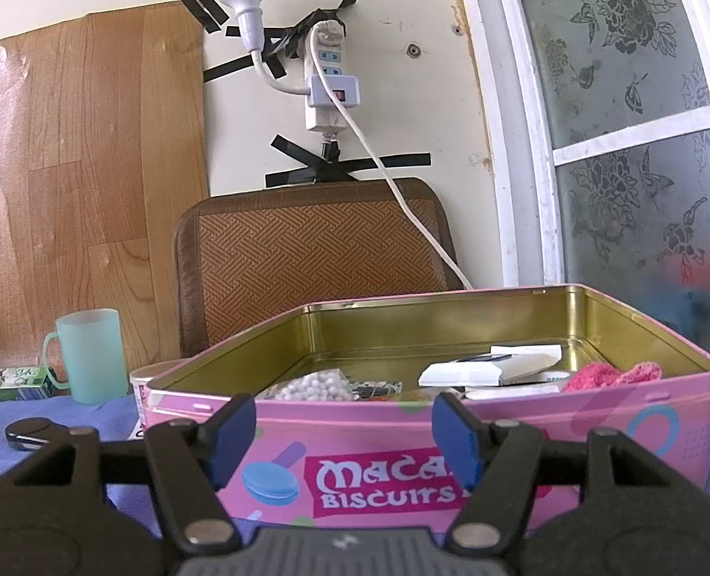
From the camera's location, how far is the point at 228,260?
0.541 meters

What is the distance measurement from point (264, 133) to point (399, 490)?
1.677ft

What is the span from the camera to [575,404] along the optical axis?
16.0cm

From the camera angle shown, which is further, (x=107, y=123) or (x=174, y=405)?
(x=107, y=123)

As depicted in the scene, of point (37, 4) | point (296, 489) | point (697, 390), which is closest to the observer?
point (697, 390)

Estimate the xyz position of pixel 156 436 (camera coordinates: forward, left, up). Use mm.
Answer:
(84, 41, -31)

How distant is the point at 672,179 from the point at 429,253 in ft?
1.070

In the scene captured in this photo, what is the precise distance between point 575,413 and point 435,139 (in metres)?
0.542

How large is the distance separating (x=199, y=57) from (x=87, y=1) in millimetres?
232

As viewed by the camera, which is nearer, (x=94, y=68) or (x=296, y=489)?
(x=296, y=489)

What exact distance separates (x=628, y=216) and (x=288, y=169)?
432 millimetres

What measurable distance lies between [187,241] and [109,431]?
27.3 cm

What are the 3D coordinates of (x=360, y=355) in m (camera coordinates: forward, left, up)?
(0.491, -0.006, -0.074)

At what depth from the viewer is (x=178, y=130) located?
540 millimetres

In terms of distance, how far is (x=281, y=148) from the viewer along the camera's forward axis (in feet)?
1.901

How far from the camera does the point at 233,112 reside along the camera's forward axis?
563 millimetres

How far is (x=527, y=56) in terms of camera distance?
0.569 metres

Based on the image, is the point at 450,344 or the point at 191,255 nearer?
the point at 450,344

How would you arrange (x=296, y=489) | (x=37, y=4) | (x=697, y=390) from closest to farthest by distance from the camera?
(x=697, y=390)
(x=296, y=489)
(x=37, y=4)

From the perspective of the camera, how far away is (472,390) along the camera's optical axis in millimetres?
303

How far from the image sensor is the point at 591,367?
203mm

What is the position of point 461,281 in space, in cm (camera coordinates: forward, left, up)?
(61.9, -14.9, 1.0)

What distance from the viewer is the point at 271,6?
567mm
